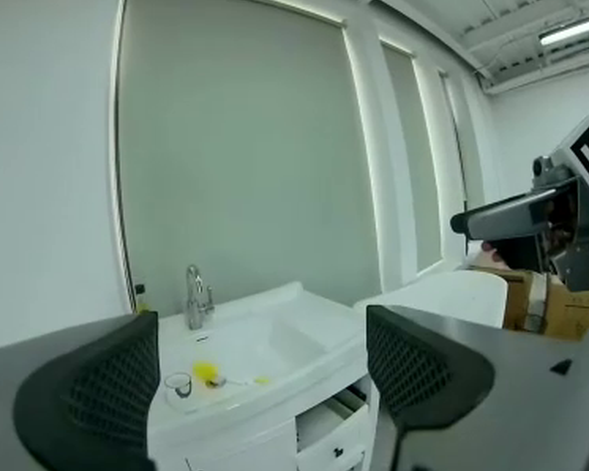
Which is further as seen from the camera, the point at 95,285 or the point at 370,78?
the point at 370,78

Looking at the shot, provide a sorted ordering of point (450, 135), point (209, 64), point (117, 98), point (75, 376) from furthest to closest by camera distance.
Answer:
point (450, 135), point (209, 64), point (117, 98), point (75, 376)

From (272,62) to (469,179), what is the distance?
2476 mm

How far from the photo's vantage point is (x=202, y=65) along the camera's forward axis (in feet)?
3.150

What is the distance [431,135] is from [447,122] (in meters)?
0.214

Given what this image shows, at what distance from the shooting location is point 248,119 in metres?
1.124

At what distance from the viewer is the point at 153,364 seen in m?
0.075

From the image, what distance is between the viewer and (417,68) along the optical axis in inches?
80.96

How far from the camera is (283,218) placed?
1.271 metres

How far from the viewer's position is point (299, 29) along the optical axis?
1.282m

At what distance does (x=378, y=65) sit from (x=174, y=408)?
2200 millimetres

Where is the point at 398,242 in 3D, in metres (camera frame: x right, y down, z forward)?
(0.719, 0.060, 1.626)

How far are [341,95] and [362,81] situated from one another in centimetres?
22.9

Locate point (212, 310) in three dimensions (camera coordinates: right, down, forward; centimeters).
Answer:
(-30.5, 29.4, 87.2)

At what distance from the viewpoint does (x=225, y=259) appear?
1.102 metres

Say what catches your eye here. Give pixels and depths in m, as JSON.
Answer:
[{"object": "yellow brush", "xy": [207, 373], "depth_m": 0.756}, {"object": "cup", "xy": [177, 388], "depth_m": 0.667}]

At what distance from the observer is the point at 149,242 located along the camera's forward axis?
90.5 cm

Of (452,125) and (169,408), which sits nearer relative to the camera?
(169,408)
